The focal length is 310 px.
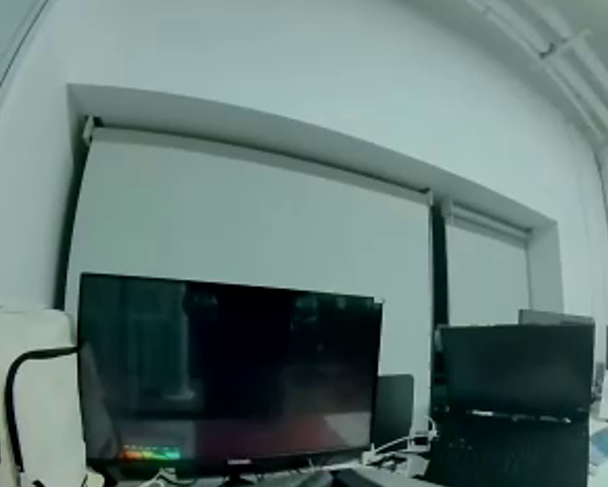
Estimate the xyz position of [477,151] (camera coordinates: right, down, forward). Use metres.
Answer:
(0.770, -0.444, 1.335)

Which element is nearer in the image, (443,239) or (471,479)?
(471,479)

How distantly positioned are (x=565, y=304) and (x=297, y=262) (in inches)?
59.00

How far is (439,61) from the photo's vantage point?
4.655ft

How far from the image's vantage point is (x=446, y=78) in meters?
1.395

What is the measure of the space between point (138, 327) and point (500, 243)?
1.708 meters

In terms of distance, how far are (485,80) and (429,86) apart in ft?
1.779

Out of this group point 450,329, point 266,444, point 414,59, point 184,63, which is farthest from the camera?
point 414,59

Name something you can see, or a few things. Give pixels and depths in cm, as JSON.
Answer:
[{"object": "dark monitor", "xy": [230, 377], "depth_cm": 56.2}]

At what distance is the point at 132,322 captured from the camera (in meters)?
0.528

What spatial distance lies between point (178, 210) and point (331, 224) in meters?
0.508

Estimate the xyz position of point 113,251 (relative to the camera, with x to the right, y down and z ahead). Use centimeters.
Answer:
(-54.8, 0.6, 85.5)

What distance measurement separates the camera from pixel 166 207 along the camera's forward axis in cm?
94.1

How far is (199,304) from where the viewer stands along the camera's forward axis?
22.55 inches

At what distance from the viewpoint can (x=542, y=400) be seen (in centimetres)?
56.3

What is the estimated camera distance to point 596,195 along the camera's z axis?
195.4 centimetres

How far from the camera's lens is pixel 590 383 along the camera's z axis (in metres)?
0.492

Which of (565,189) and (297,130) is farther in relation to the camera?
(565,189)
